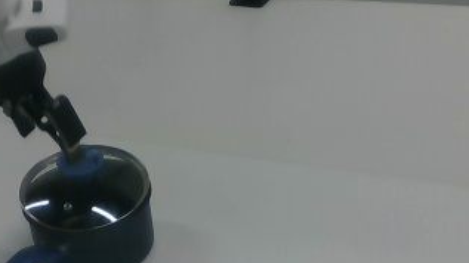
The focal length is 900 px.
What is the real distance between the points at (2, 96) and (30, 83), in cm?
3.5
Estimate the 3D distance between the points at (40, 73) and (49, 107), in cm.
4.1
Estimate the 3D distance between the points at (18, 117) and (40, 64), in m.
0.127
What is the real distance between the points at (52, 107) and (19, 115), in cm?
13.0
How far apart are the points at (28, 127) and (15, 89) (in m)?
0.143
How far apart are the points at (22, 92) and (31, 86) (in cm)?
1.2
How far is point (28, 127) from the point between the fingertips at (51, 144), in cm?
4.3
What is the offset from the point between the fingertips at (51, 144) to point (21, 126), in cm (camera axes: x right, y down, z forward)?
-3.8, -2.3, 1.3
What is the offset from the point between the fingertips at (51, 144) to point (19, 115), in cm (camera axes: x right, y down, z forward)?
-3.9, -3.5, 0.5
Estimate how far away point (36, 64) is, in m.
0.987
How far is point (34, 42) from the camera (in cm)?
94.1
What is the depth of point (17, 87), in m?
0.984
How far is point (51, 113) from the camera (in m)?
0.985
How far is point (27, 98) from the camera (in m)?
1.009
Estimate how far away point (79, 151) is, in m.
1.056
